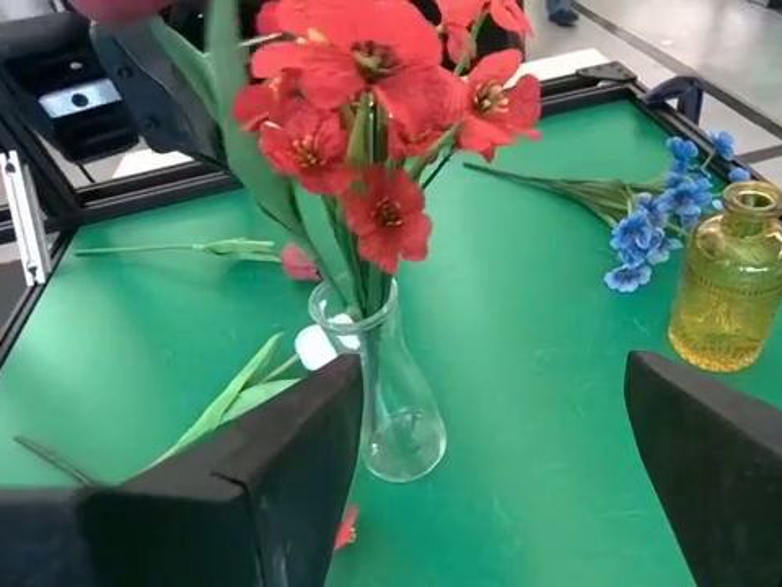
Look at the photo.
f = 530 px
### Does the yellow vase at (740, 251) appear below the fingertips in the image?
No

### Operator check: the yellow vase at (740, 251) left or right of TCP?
Right

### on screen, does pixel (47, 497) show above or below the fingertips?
Below

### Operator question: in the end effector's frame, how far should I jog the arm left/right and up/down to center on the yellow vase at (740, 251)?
Right by 7.0 in; down by 1.4 in

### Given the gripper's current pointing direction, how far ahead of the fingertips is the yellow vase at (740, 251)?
Approximately 8.5 in

